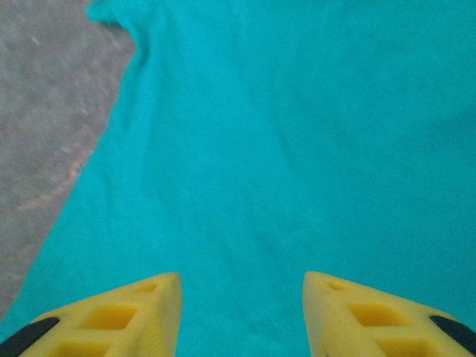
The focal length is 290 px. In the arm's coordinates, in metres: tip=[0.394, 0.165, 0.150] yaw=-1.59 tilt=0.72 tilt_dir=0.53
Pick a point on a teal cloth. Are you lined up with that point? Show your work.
Teal cloth: pixel (288, 137)
Spot straight below the gripper: (315, 248)
Error right in the image ≈ -0.017 m
Error up in the image ≈ 0.082 m
Image right, in the arm's axes = (cos(yaw), sin(yaw)) = (cos(-1.59), sin(-1.59)) = (-0.019, -1.000)
Image up, in the arm's axes = (-sin(yaw), cos(yaw)) = (1.000, -0.019)
Move = error right × image right + error up × image up = -0.017 × (-0.019, -1.000) + 0.082 × (1.000, -0.019) = (0.082, 0.015) m
Goal = tip + move = (0.394, 0.165) + (0.082, 0.015) = (0.476, 0.180) m
Distance to move = √(0.082² + 0.015²) = 0.083 m
Lined up (within 0.02 m)? 0.083 ≥ 0.02, so no
